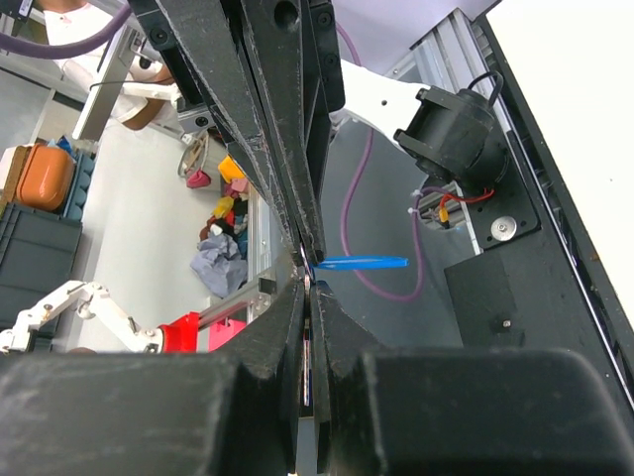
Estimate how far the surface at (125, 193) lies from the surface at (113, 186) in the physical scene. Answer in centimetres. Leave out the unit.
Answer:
7.6
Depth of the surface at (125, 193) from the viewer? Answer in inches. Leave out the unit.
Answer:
93.1
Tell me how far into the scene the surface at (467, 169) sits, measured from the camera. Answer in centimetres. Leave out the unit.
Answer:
40.5
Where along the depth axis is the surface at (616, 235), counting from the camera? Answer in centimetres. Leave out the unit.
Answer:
36.8
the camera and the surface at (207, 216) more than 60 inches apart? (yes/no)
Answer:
yes
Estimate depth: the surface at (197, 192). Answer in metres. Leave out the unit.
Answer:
2.707
